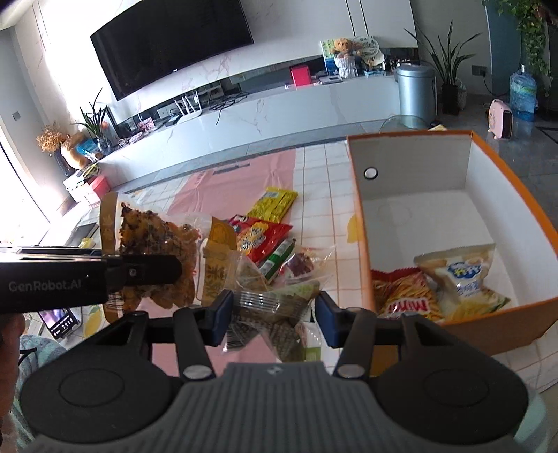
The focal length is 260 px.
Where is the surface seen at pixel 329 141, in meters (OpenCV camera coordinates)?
(0.338, -0.595, 1.553)

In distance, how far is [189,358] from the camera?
0.06 meters

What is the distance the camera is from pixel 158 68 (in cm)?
155.2

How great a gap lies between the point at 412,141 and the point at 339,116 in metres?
1.50

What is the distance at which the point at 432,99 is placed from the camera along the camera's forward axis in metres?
1.29

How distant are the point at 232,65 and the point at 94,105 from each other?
1.34 m

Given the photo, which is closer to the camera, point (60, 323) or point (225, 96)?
point (60, 323)

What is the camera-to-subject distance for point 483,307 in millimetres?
194

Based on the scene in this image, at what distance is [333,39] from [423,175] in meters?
1.72

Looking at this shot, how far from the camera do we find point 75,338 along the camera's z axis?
37.0 centimetres

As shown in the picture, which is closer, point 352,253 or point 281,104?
point 352,253

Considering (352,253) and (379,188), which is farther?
(379,188)

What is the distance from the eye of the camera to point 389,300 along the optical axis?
244mm

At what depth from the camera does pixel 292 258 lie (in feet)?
1.10

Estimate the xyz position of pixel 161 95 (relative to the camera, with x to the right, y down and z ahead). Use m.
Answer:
(-0.948, -1.172, 1.812)

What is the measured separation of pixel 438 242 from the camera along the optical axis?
1.055ft

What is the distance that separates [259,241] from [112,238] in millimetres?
262

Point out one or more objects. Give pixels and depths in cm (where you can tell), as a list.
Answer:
- orange box (495, 324)
- pale chips bag (460, 275): 21.7 cm
- red chips bag (405, 296): 23.7 cm
- phone (61, 322): 35.8 cm
